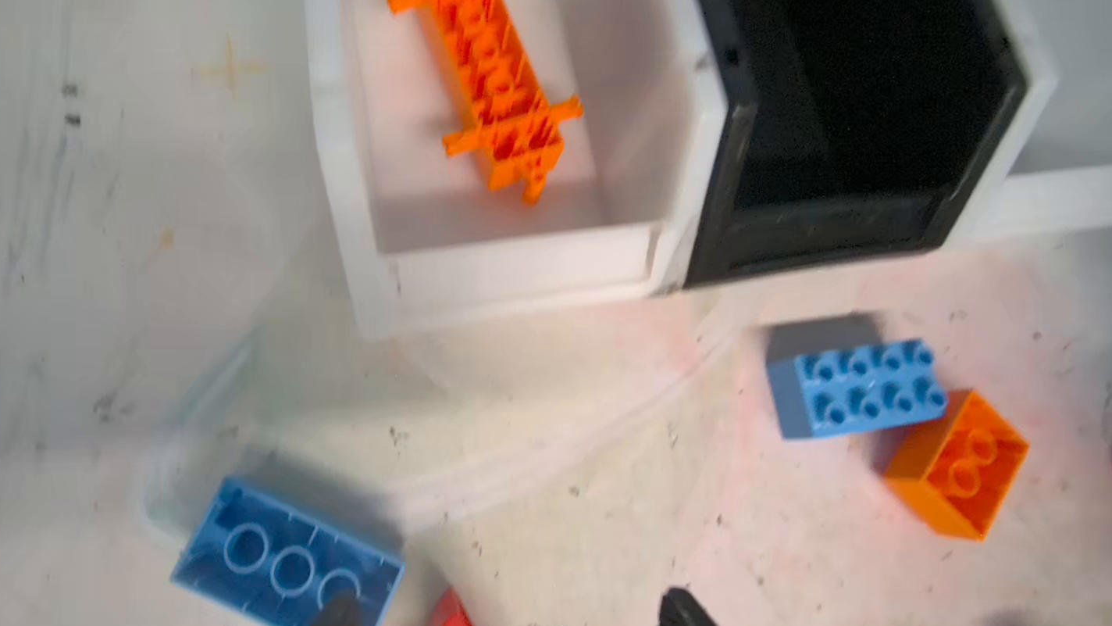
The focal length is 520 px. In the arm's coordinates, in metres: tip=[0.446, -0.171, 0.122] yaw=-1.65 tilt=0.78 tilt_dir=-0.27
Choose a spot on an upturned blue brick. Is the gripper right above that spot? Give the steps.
Upturned blue brick: at (279, 555)
Going straight down, the gripper lands at: (457, 532)
Error right in the picture ≈ -0.057 m
Error up in the picture ≈ -0.003 m
Picture right, in the arm's axes = (cos(yaw), sin(yaw)) = (cos(-1.65), sin(-1.65)) = (-0.079, -0.997)
Picture up, in the arm's axes = (-sin(yaw), cos(yaw)) = (0.997, -0.079)
Move = error right · picture right + error up · picture up = -0.057 · (-0.079, -0.997) + (-0.003) · (0.997, -0.079) = (0.002, 0.057) m
New position = tip + move = (0.446, -0.171) + (0.002, 0.057) = (0.448, -0.114) m
Distance to move = √(0.002² + 0.057²) = 0.057 m
Lined up (within 0.02 m)? 0.057 ≥ 0.02, so no
